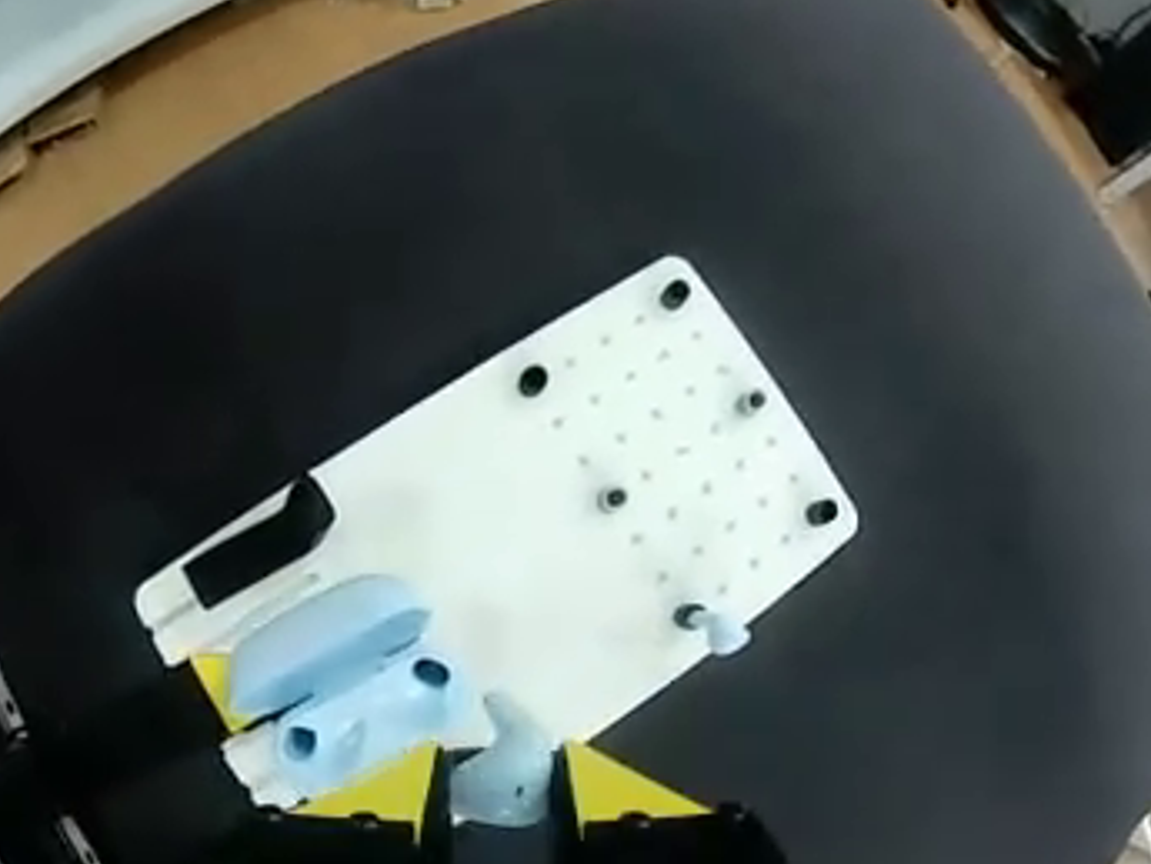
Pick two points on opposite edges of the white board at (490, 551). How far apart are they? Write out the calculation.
Actual size ~ 15.7 cm
Opposite edges: (408, 414), (600, 731)
Size in the image = sqrt((600 - 408)**2 + (731 - 414)**2) = 371 px
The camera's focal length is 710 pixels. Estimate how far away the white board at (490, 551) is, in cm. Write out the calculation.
Distance = focal length * actual size / size in the image = 710 * 15.7 / 371 = 30.0 cm
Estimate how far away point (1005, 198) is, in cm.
36.2
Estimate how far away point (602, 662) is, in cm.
29.0
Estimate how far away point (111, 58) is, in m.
0.992
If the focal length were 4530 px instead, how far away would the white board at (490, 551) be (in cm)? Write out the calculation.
Distance = focal length * actual size / size in the image = 4530 * 15.7 / 371 = 191.7 cm
